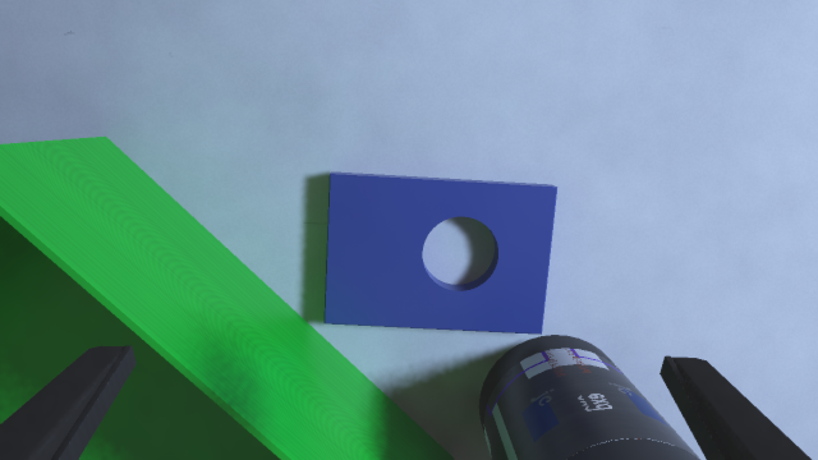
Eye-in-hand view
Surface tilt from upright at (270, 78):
90°
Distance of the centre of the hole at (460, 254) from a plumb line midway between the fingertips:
2.7 centimetres
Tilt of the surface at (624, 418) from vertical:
0°
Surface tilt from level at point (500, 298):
0°
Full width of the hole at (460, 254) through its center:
3.0 centimetres
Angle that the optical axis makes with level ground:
79°
